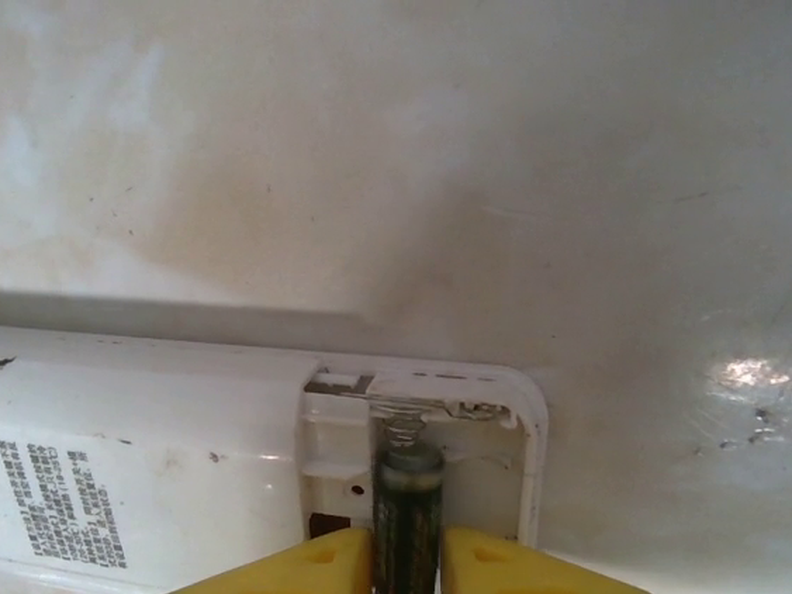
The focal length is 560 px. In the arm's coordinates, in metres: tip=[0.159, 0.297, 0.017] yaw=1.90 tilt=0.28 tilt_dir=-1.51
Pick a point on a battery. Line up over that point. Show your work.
Battery: pixel (408, 521)
Going straight down, the gripper lands at: (404, 553)
Error right in the picture: about 0.003 m
Error up in the picture: about 0.011 m
Picture right, in the arm's axes = (cos(yaw), sin(yaw)) = (cos(1.90), sin(1.90)) = (-0.323, 0.946)
Picture up, in the arm's axes = (-sin(yaw), cos(yaw)) = (-0.946, -0.323)
Move = error right * picture right + error up * picture up = 0.003 * (-0.323, 0.946) + 0.011 * (-0.946, -0.323) = (-0.011, -0.001) m
New position = tip + move = (0.159, 0.297) + (-0.011, -0.001) = (0.148, 0.296) m
Length of the move = sqrt((-0.011)^2 + (-0.001)^2) = 0.011 m
Lined up before the move (within 0.02 m)? 0.011 < 0.02, so yes
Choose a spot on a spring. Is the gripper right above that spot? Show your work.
Spring: pixel (401, 415)
Going straight down, the gripper lands at: (404, 553)
Error right in the picture: about 0.000 m
Error up in the picture: about 0.027 m
Picture right, in the arm's axes = (cos(yaw), sin(yaw)) = (cos(1.90), sin(1.90)) = (-0.323, 0.946)
Picture up, in the arm's axes = (-sin(yaw), cos(yaw)) = (-0.946, -0.323)
Move = error right * picture right + error up * picture up = 0.000 * (-0.323, 0.946) + 0.027 * (-0.946, -0.323) = (-0.026, -0.009) m
New position = tip + move = (0.159, 0.297) + (-0.026, -0.009) = (0.133, 0.288) m
Length of the move = sqrt((-0.026)^2 + (-0.009)^2) = 0.028 m
Lined up (within 0.02 m)? 0.028 >= 0.02, so no
